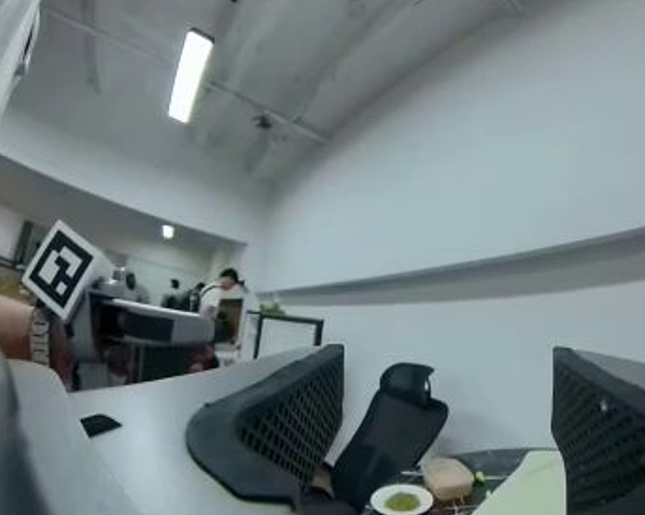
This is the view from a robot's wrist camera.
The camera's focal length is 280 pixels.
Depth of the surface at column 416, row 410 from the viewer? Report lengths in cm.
108.6 centimetres
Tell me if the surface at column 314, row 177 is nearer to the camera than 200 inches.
yep
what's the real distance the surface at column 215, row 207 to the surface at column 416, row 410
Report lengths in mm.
3611 millimetres
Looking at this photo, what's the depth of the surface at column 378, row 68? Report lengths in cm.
195.4 centimetres
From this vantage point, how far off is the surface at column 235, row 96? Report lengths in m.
2.767 metres
